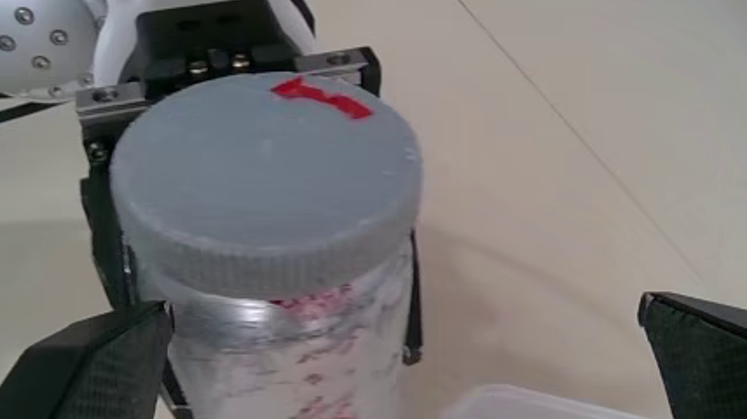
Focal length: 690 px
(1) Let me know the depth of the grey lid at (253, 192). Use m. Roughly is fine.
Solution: 0.10 metres
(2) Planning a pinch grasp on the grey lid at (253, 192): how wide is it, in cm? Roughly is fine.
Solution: 5 centimetres
